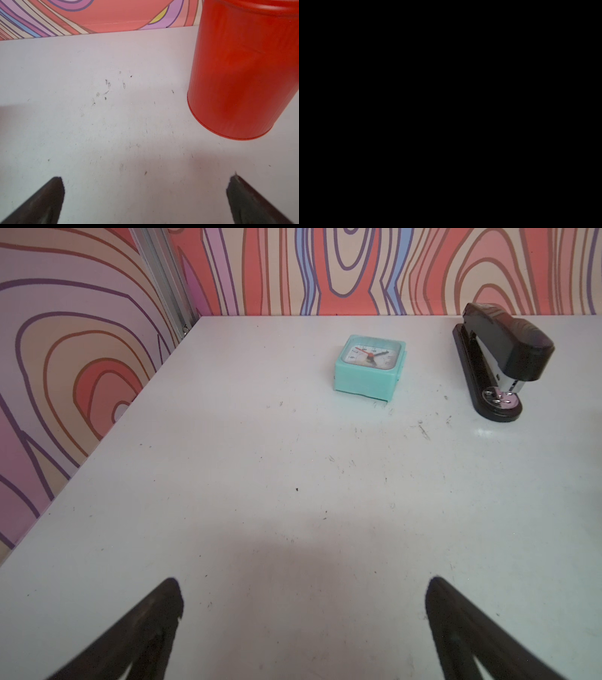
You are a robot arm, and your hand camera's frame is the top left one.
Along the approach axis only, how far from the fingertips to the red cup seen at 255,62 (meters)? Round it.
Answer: roughly 0.06 meters
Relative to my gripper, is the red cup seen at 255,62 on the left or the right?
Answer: right
